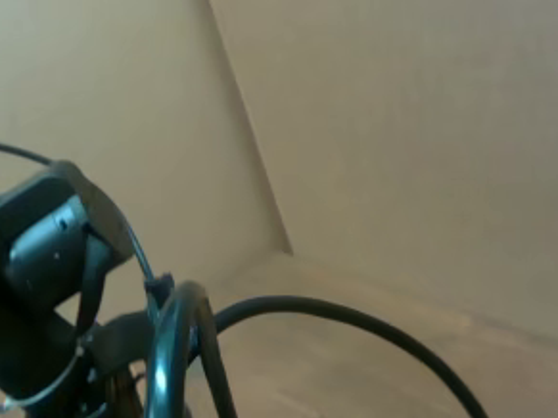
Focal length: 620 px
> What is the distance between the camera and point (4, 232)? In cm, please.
approximately 32.4 centimeters
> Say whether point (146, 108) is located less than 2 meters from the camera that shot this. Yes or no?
yes
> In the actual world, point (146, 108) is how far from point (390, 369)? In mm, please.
approximately 634 millimeters
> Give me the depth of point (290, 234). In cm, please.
approximately 112.8 centimeters
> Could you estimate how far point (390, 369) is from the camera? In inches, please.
approximately 32.9 inches
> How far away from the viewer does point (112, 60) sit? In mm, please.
approximately 1089 millimeters
